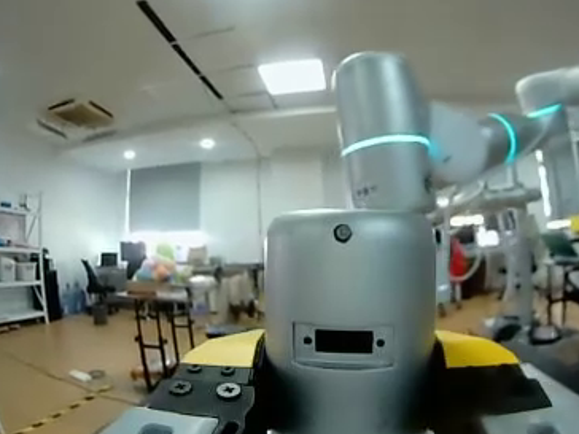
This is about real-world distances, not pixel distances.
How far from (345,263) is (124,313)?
5529 millimetres

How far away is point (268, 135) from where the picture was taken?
4571mm

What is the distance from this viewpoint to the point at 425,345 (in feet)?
0.26

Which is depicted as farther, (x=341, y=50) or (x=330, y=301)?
(x=341, y=50)

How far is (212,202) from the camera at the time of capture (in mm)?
5052

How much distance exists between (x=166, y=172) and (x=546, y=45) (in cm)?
537.8

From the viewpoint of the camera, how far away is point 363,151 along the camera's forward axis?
0.33m

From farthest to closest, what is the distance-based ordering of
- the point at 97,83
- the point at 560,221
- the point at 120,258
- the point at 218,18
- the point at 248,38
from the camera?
the point at 120,258, the point at 560,221, the point at 97,83, the point at 248,38, the point at 218,18

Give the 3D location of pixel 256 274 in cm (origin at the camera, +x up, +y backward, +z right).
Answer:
(-81.3, -475.7, -47.7)

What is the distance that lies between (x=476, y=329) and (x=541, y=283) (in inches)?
36.91

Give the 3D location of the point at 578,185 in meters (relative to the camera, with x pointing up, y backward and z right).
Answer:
(0.365, -3.345, 3.891)

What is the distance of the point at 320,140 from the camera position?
482.8cm

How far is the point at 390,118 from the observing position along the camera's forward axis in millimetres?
315

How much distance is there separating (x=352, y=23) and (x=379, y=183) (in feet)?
8.17

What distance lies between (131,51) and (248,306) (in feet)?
9.19

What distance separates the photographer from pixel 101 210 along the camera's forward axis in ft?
16.75

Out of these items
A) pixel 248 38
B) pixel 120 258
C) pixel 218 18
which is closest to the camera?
pixel 218 18

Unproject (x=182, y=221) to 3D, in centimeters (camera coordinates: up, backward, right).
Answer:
(-9.4, -506.1, -167.4)

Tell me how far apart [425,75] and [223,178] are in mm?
3259

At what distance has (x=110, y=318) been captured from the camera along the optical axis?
4.32m

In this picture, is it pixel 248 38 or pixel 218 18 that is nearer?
pixel 218 18

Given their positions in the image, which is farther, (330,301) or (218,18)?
(218,18)

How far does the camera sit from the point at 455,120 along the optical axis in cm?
35.9
